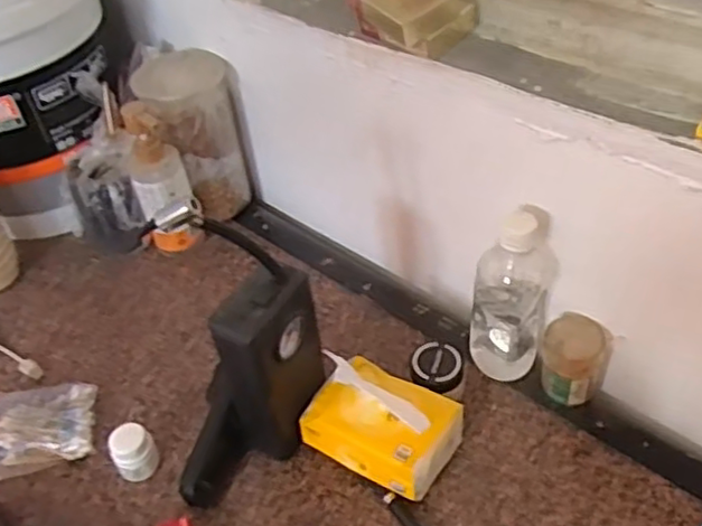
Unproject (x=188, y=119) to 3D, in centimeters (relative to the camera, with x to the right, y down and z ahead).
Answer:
(-17.9, -15.9, 80.5)

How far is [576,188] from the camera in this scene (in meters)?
0.579

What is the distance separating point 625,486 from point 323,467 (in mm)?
256

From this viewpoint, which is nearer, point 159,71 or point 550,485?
point 550,485

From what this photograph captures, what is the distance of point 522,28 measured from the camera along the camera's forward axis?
1.954 ft

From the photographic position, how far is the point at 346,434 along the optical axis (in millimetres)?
616

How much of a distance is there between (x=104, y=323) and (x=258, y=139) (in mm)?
281

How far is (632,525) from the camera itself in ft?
1.918

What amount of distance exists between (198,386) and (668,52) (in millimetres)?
515

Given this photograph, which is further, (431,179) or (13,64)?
(13,64)

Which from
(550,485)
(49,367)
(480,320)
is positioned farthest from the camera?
(49,367)

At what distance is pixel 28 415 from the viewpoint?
27.20 inches

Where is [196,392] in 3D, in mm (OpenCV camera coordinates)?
(-154, 129, 729)

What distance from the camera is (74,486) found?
2.163 ft

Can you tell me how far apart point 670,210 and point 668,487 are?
23.7 cm

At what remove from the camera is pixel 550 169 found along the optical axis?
589 millimetres

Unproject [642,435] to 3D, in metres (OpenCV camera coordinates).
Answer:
(0.257, 0.153, 0.646)

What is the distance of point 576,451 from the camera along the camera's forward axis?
63.7 centimetres

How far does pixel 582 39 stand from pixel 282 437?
0.407 metres

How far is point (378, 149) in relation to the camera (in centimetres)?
72.3

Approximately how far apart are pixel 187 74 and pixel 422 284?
0.352 meters

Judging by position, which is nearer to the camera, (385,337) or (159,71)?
(385,337)

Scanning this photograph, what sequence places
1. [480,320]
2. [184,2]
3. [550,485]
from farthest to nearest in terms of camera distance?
[184,2], [480,320], [550,485]
